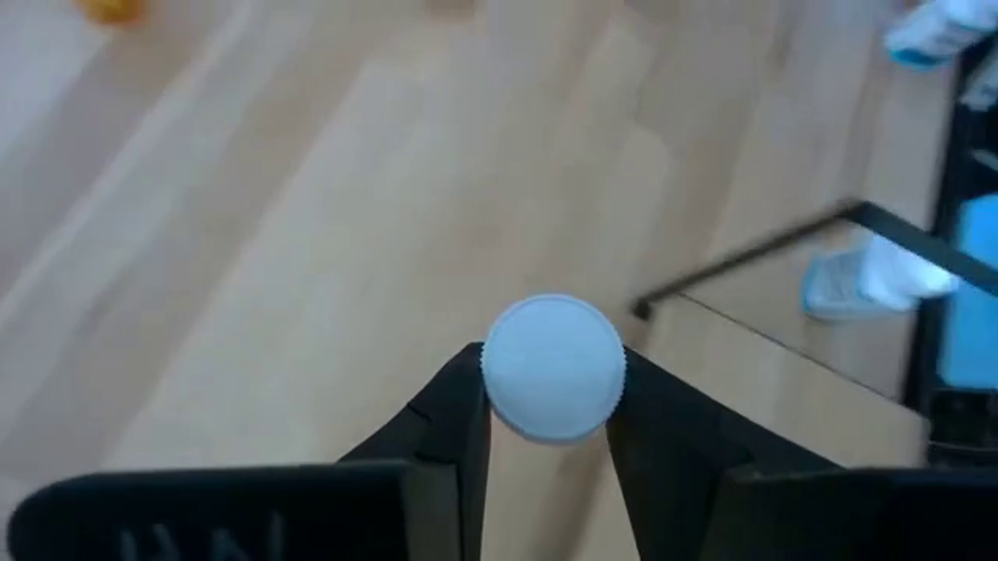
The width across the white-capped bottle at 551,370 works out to 2.6 cm.
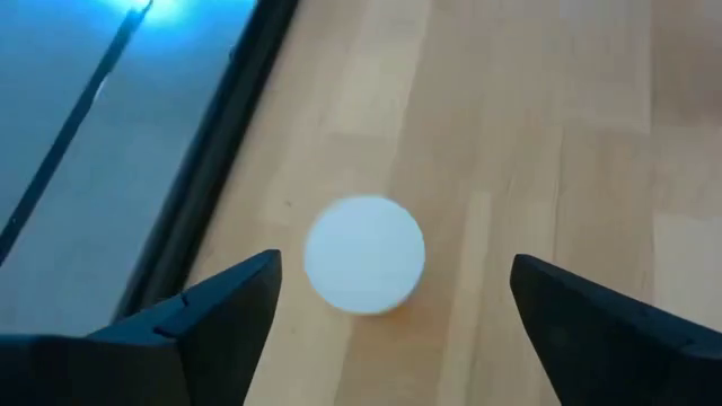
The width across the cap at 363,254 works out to 4.4 cm.
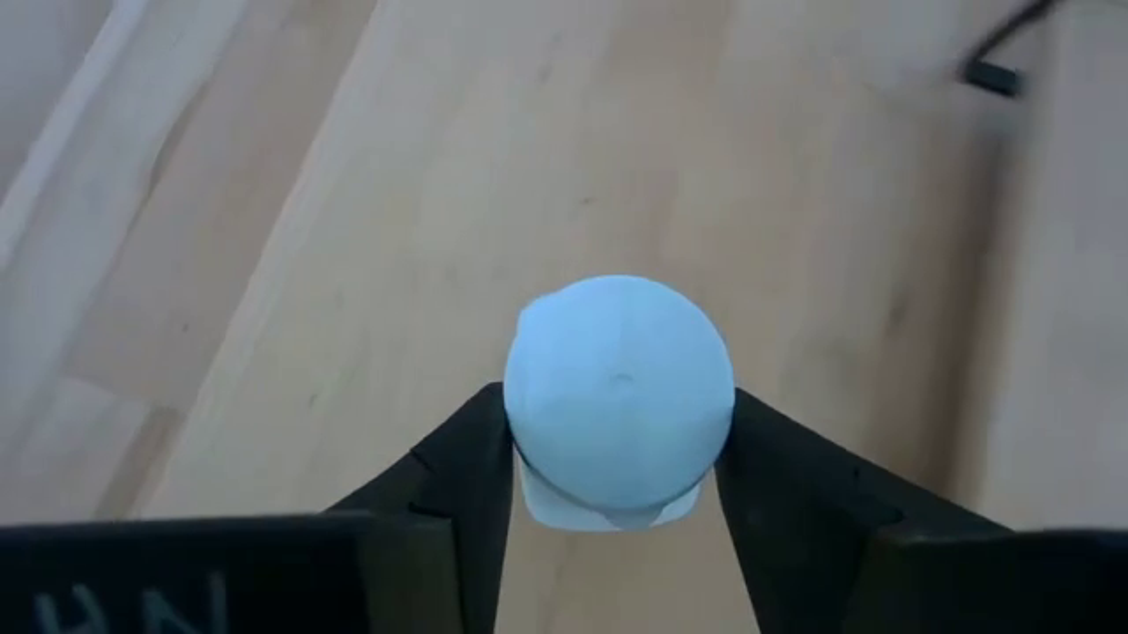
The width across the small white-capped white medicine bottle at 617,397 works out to 3.7 cm.
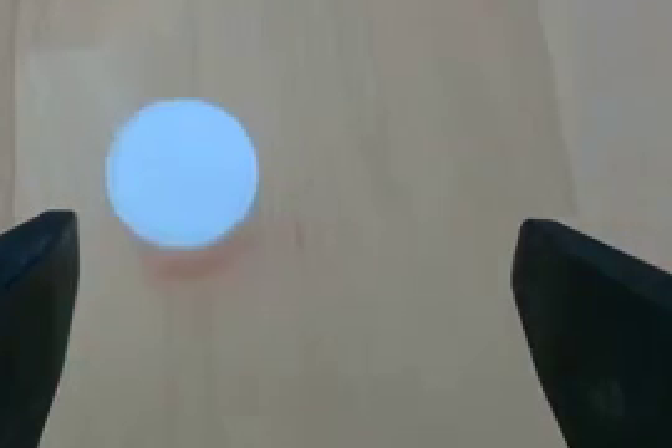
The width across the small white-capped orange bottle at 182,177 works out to 2.6 cm.
